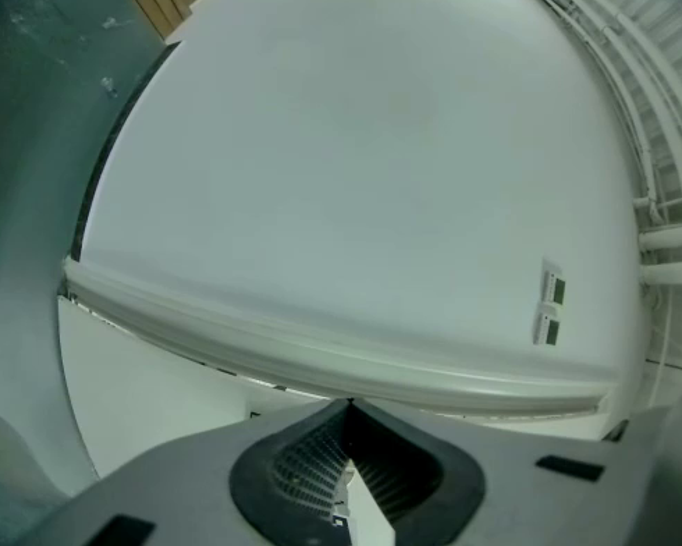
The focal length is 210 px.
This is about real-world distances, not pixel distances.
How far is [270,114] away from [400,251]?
0.435 meters

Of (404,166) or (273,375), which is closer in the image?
(273,375)

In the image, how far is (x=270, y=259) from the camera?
403mm

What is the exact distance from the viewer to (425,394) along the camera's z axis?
0.373m

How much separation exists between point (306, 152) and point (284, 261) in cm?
24.1

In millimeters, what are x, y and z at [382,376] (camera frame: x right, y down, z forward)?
(81, 204, 378)

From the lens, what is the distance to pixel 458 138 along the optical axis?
1.475 feet

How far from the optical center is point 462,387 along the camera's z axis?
1.254 ft

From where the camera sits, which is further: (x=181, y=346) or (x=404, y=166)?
(x=404, y=166)

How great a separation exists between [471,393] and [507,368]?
0.123 metres

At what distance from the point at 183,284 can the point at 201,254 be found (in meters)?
0.078

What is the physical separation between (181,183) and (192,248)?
0.168m

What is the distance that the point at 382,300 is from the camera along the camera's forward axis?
406 mm

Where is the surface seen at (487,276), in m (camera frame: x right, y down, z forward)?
(0.336, 0.002, 0.425)

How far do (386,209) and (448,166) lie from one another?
20.1cm

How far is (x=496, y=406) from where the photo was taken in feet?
1.247

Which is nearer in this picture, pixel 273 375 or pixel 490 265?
pixel 273 375

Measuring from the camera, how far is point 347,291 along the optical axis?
40.4 cm

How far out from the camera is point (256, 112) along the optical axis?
42.9 centimetres

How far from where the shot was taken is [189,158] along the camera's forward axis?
16.40 inches

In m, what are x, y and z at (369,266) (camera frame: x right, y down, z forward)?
(0.056, -0.013, 0.411)
